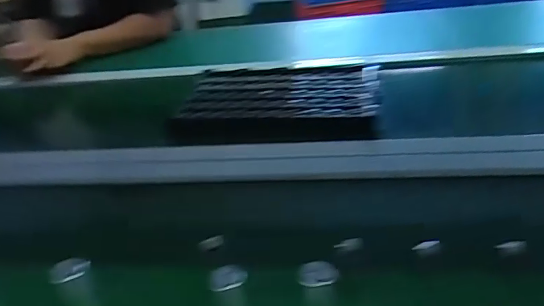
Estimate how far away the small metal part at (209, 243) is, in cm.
53.6
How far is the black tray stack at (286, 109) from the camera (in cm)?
83.6
